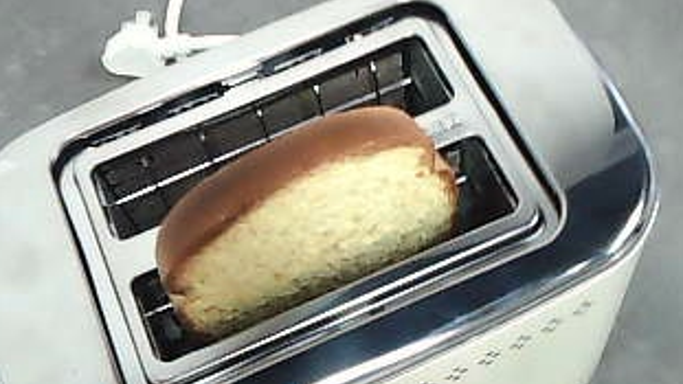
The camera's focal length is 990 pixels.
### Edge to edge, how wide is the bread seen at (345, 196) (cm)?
Roughly 5.3 centimeters

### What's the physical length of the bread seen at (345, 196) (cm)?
Roughly 10.1 centimeters

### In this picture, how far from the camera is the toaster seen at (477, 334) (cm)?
Roughly 33.6 centimeters

